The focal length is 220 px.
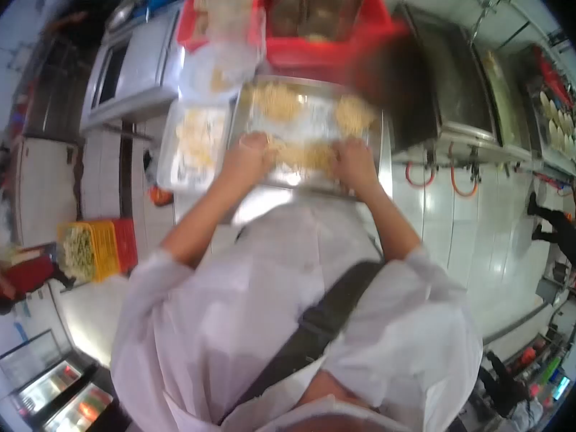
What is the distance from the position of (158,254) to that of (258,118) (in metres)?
0.401

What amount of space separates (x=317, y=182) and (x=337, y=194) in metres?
0.060

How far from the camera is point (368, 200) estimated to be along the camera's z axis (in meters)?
0.413

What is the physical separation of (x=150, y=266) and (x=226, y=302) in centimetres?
22.1

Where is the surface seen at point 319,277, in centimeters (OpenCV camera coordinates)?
(3.3, 6.3, 22.2)

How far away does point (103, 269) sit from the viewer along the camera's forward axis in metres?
1.098

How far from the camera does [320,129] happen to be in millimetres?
523

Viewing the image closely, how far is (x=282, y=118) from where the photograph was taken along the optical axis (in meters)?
0.518

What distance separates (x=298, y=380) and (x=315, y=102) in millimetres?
579

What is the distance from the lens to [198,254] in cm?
36.2

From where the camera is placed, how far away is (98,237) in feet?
3.549

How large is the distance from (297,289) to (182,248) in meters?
0.249

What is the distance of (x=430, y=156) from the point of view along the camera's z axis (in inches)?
33.16

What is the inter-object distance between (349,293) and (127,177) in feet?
6.209

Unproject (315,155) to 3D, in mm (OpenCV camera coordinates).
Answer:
(66, -145, 516)

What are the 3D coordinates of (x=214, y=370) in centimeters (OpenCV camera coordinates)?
(-5.7, 12.3, 13.8)

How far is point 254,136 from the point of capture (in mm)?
396

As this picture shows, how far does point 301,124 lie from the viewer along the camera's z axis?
1.703 feet
